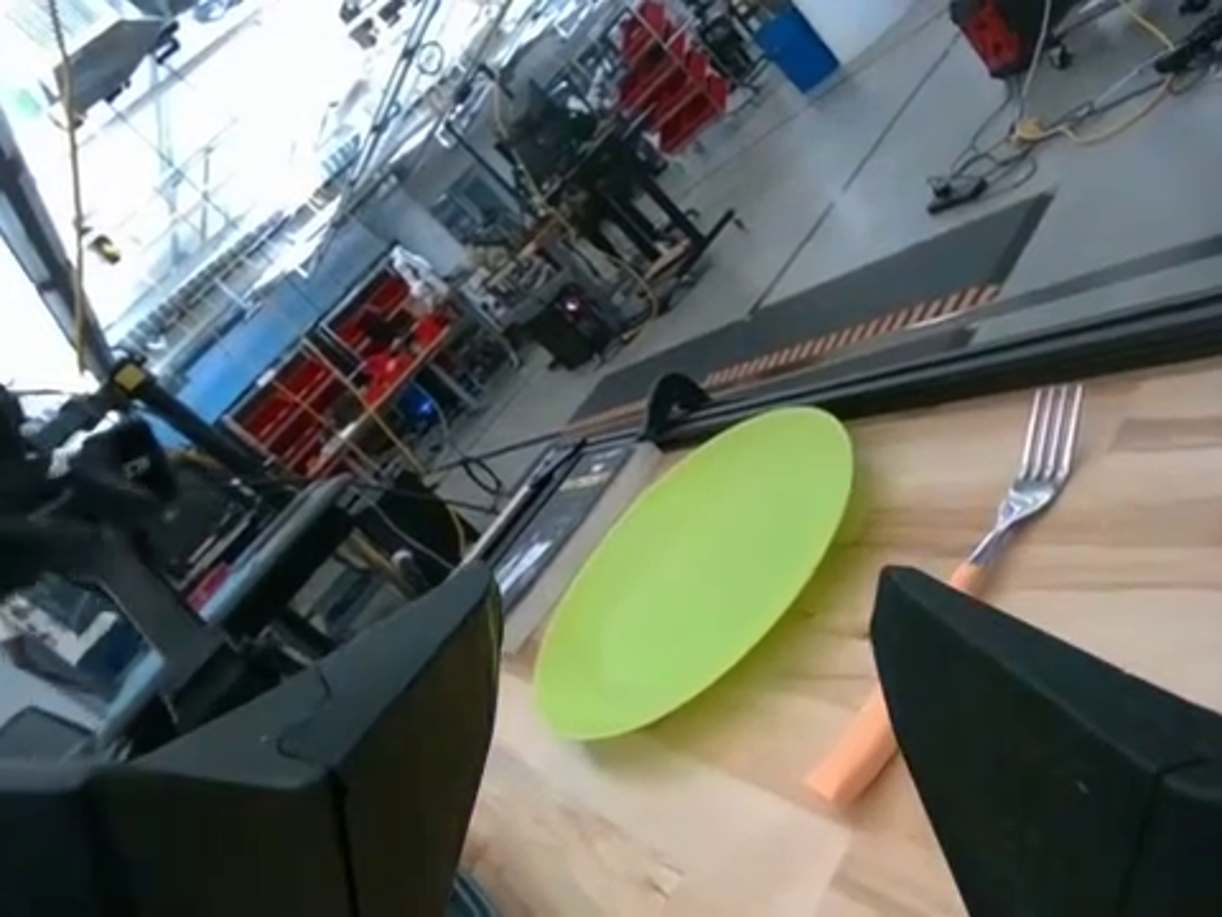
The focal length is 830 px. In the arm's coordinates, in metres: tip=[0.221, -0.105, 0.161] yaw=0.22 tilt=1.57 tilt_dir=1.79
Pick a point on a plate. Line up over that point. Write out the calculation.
Plate: pixel (698, 569)
Going straight down, the gripper lands: below the picture
Offset right in the picture ~ -0.102 m
Offset up in the picture ~ 0.371 m
Picture right, in the arm's axes = (cos(yaw), sin(yaw)) = (cos(0.22), sin(0.22)) = (0.976, 0.218)
Picture up, in the arm's axes = (-sin(yaw), cos(yaw)) = (-0.218, 0.976)
Move = offset right * picture right + offset up * picture up = -0.102 * (0.976, 0.218) + 0.371 * (-0.218, 0.976) = (-0.180, 0.340) m
Target = tip + move = (0.221, -0.105) + (-0.180, 0.340) = (0.041, 0.235) m
Distance to move = sqrt((-0.180)**2 + 0.340**2) = 0.385 m
Lined up before moving (within 0.02 m)? 0.385 >= 0.02, so no
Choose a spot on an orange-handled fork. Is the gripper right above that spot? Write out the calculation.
Orange-handled fork: pixel (846, 773)
Going straight down, the gripper lands: below the picture
Offset right in the picture ~ -0.055 m
Offset up in the picture ~ 0.144 m
Picture right, in the arm's axes = (cos(yaw), sin(yaw)) = (cos(0.22), sin(0.22)) = (0.976, 0.218)
Picture up, in the arm's axes = (-sin(yaw), cos(yaw)) = (-0.218, 0.976)
Move = offset right * picture right + offset up * picture up = -0.055 * (0.976, 0.218) + 0.144 * (-0.218, 0.976) = (-0.085, 0.129) m
Target = tip + move = (0.221, -0.105) + (-0.085, 0.129) = (0.136, 0.024) m
Distance to move = sqrt((-0.085)**2 + 0.129**2) = 0.154 m
Lined up (within 0.02 m)? 0.154 >= 0.02, so no
